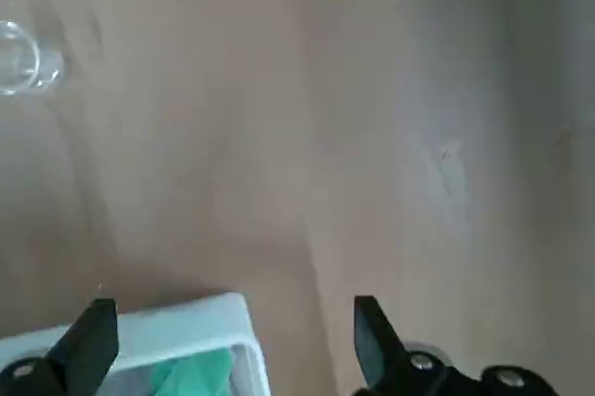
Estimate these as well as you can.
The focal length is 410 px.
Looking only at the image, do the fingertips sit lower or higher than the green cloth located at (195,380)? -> Higher
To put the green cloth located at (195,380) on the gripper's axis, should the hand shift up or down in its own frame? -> Down
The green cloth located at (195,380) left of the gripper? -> Yes
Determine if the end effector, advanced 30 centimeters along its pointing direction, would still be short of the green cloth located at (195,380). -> No
